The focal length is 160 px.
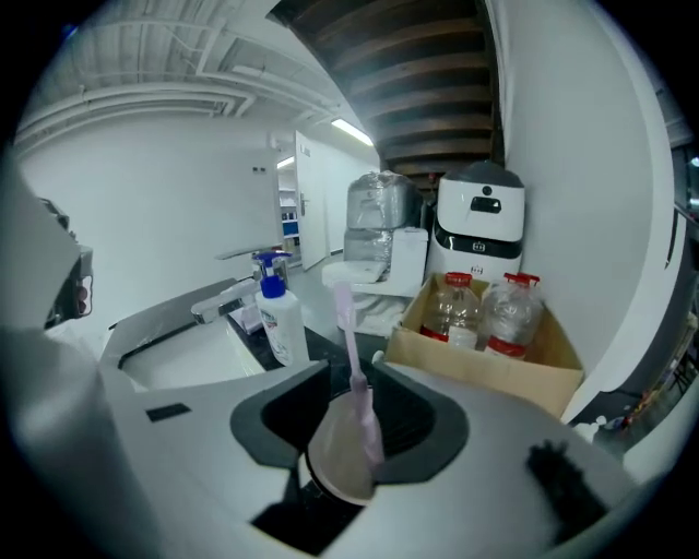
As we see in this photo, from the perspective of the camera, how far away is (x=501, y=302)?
1.752 ft

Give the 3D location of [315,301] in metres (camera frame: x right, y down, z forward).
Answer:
(-0.378, 0.235, 1.656)

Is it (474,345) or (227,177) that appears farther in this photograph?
(227,177)

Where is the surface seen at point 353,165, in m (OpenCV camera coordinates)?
(0.029, -2.547, 3.264)

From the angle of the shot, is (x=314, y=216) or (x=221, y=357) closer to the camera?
(x=221, y=357)

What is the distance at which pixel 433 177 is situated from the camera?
62.38 inches

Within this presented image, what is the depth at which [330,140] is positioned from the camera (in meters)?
2.499

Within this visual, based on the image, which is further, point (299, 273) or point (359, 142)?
point (359, 142)

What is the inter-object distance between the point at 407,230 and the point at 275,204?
209.5 cm

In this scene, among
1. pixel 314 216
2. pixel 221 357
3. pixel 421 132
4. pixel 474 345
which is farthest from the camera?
pixel 314 216

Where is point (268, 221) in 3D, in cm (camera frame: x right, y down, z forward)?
(-116.3, -80.5, 207.4)

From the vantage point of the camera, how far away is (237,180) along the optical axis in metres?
1.604

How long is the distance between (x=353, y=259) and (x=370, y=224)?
32.8 cm

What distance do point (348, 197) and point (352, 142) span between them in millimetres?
2923

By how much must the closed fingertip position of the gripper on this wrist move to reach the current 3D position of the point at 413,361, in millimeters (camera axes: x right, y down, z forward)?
(181, 183, 317)

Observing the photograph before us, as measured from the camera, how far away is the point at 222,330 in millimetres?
325

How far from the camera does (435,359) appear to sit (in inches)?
15.12

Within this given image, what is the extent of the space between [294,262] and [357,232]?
5.760 feet

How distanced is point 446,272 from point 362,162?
4.008 metres

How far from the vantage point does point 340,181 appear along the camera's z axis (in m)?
2.984

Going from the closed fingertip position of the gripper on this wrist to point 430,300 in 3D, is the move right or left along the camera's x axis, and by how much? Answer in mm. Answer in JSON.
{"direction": "right", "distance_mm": 372}

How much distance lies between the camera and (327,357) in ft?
0.813

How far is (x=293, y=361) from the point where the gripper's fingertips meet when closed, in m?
0.148

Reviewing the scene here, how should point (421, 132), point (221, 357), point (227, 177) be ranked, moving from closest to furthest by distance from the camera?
point (221, 357) → point (421, 132) → point (227, 177)

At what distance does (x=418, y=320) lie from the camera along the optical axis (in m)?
0.664

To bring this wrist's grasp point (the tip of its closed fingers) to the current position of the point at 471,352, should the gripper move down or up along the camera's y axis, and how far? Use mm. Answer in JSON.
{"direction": "down", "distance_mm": 125}

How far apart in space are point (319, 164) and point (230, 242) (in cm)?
185.7
